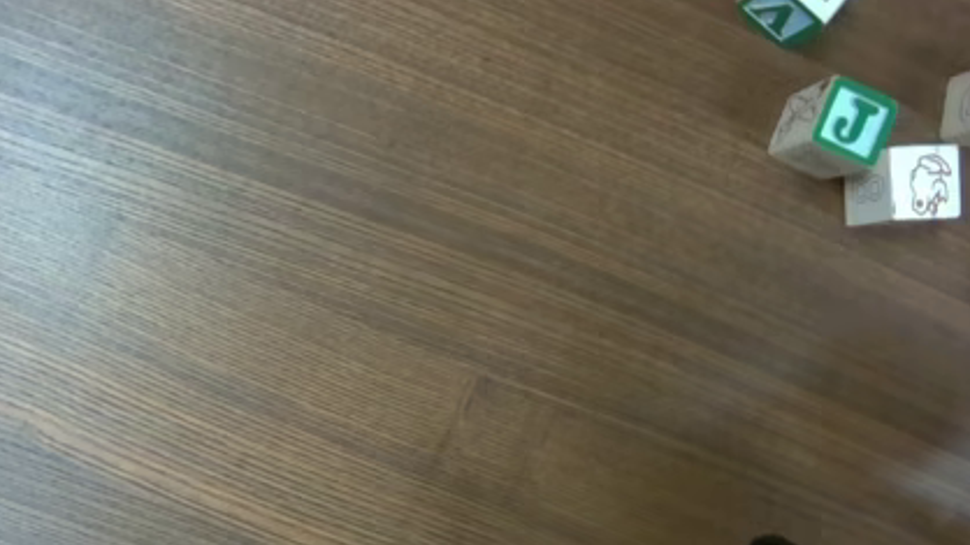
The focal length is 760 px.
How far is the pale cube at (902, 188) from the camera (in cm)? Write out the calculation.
Real span: about 3.1 cm
Opposite edges: (899, 146), (905, 220)
Apparent span = sqrt((905 - 899)^2 + (220 - 146)^2) = 74 px
Distance from the camera = focal length * real span / apparent span = 760 * 3.1 / 74 = 31.8 cm
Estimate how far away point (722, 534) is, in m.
0.334
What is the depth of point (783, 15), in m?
0.318
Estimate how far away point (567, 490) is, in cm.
32.8
